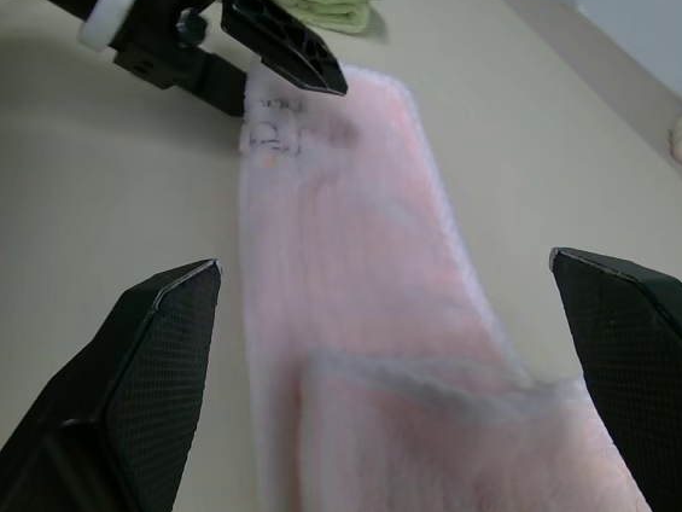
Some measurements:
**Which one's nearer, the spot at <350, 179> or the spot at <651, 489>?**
The spot at <651, 489>.

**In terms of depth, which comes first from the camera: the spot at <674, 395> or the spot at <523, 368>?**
The spot at <674, 395>.

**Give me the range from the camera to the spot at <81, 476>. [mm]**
57mm.

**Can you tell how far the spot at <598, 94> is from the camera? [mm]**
506mm.

